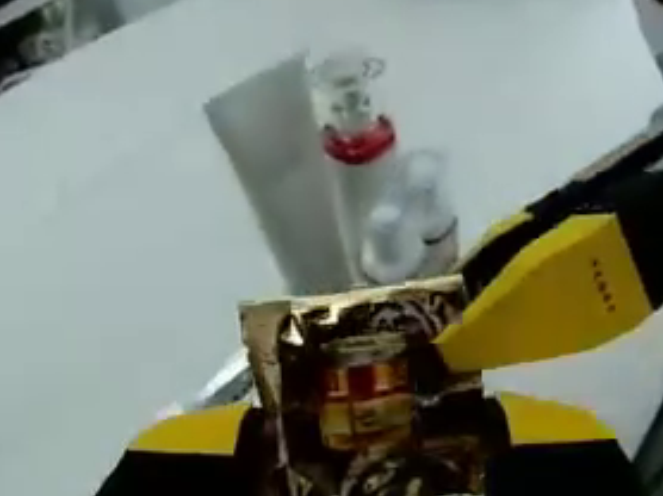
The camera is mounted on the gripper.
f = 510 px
The point at (459, 27) sits deeper in the scene than the point at (628, 263), by 57.2 cm.
The white round counter near (20, 292) and the point at (8, 191) sit about 22.8 cm from each other.
In the real scene, the point at (292, 485) and the point at (110, 418) are separated by 25.8 cm, point to point.
The camera is separated from the white round counter near (20, 292) by 43.4 cm.
Looking through the camera, the point at (8, 191) is about 58.2 cm away.
The point at (292, 485) lies at roughly 11.9 cm from the camera.
Relative to the camera, the point at (125, 273) sits at a depth of 42.9 cm.
The distance separating the point at (628, 263) and the point at (657, 399) is roughly 22.0 cm.
